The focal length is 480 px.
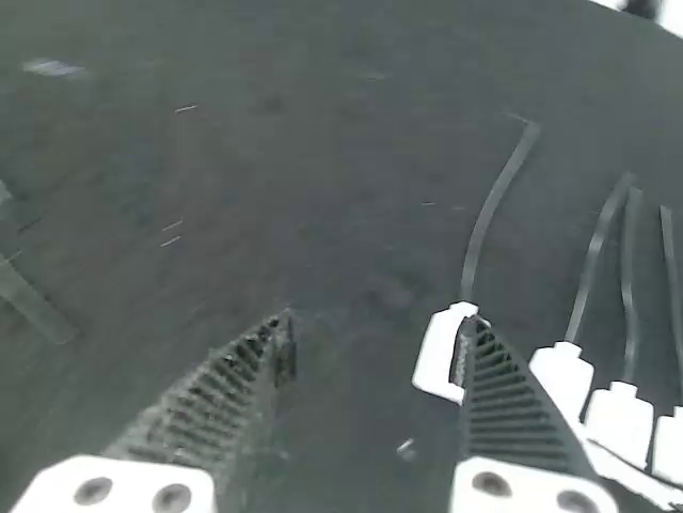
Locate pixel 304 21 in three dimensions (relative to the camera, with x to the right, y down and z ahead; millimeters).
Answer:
(-20, -146, 313)

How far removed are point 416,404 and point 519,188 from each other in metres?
0.152

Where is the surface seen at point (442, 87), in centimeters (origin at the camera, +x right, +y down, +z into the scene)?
(6.9, -10.5, 31.6)

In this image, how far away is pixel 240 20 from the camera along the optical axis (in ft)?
1.018

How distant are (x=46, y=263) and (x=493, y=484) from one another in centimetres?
29.2

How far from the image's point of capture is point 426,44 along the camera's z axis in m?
0.318

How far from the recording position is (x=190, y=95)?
304 mm

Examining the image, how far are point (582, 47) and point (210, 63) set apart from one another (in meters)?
0.244

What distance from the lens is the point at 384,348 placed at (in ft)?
0.986

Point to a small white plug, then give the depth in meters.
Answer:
(441, 353), 0.303 meters

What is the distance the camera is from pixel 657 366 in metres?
0.312

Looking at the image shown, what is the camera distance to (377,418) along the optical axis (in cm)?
29.7

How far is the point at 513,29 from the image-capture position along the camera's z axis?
32.2 centimetres

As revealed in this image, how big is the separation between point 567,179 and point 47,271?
0.329 meters

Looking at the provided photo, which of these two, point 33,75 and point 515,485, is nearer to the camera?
point 515,485

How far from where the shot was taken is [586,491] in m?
0.072

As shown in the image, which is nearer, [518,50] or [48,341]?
[48,341]

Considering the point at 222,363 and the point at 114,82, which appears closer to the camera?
the point at 222,363
